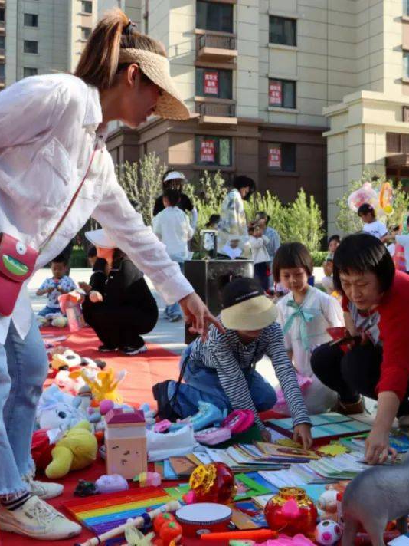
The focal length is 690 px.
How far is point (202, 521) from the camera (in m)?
1.966
